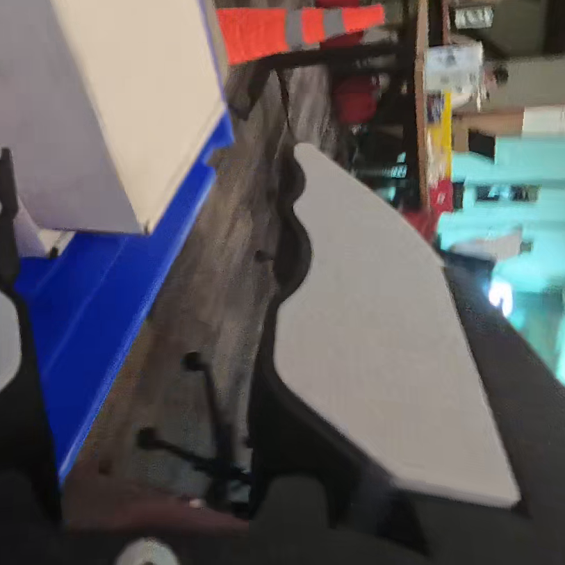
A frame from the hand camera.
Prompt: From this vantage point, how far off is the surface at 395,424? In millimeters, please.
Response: 75mm.

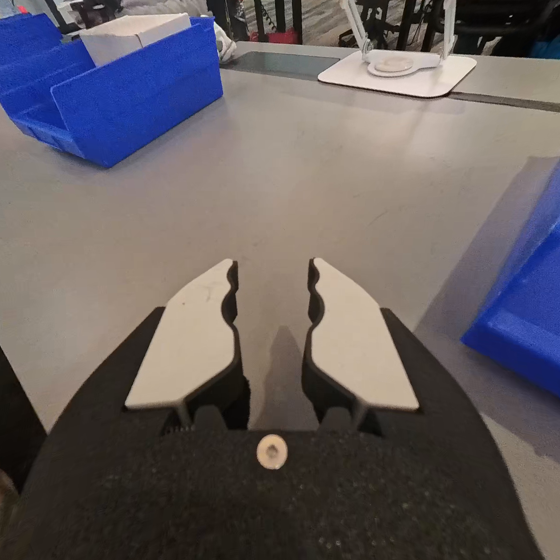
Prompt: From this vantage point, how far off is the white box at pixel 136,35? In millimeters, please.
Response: 346mm.

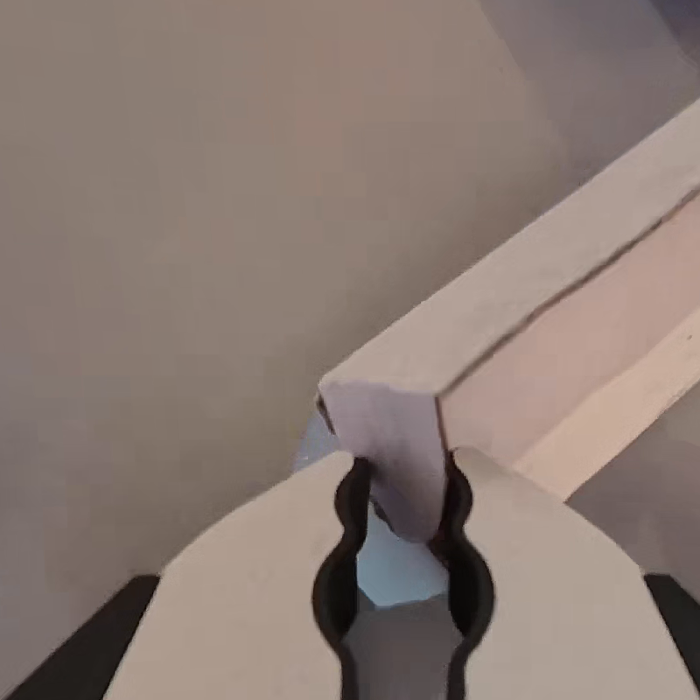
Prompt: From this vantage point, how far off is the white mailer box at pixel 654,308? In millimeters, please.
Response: 167mm.

